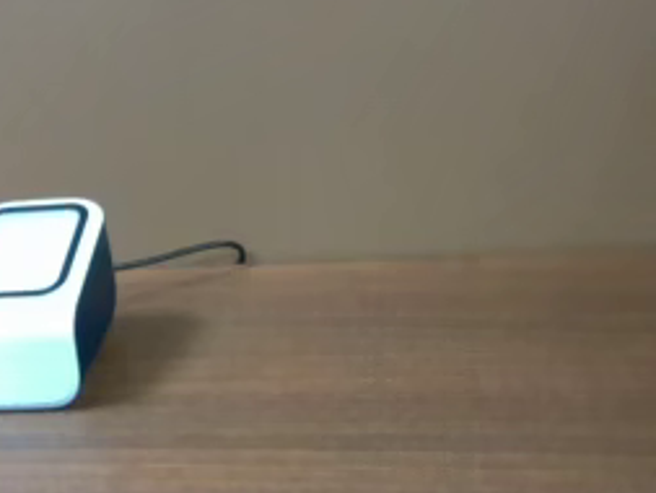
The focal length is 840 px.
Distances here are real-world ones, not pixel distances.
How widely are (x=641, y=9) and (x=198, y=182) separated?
1.069ft

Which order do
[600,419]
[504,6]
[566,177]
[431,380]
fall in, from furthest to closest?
1. [566,177]
2. [504,6]
3. [431,380]
4. [600,419]

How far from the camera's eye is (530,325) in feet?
1.713

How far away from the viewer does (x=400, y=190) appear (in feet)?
2.024

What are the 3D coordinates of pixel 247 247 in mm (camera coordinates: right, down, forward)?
(-62, 1, 644)

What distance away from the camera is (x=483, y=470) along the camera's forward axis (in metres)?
0.397

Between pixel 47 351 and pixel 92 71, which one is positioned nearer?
pixel 47 351

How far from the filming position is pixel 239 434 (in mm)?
439

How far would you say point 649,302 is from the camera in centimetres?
53.9

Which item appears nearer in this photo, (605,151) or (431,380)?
(431,380)

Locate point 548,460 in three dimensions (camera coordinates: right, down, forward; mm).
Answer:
(105, 102, 400)

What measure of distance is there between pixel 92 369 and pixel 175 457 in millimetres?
119

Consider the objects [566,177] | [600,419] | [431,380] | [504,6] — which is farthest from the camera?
[566,177]

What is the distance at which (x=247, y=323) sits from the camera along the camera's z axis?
1.821ft

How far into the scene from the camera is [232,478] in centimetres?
40.7

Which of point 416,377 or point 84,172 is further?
point 84,172

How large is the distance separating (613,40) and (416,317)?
0.740 ft

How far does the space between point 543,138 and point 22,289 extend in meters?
0.360

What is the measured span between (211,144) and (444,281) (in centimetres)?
19.4

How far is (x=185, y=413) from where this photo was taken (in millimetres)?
462

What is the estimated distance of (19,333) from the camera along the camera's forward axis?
0.459 m

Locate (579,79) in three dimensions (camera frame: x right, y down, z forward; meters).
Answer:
(0.170, -0.113, 0.576)

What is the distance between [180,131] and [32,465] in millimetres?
272
